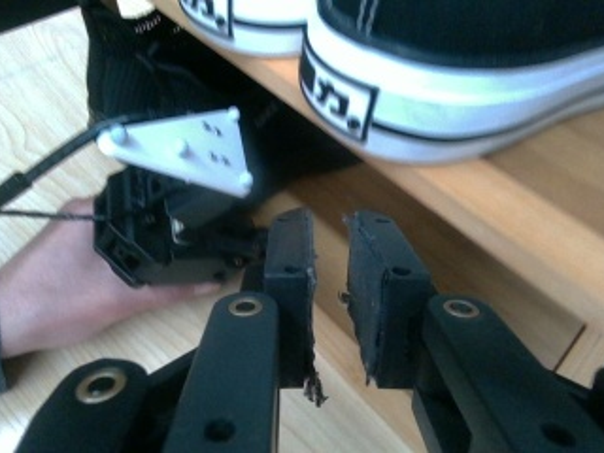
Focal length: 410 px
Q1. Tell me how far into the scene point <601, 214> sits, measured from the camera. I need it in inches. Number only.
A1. 4.8

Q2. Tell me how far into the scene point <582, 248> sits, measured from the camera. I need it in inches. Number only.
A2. 4.5

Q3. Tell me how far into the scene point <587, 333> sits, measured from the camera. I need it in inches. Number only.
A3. 11.8

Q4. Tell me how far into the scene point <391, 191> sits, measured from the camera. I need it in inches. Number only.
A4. 14.2

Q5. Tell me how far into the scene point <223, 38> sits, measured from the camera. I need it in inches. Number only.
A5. 5.6

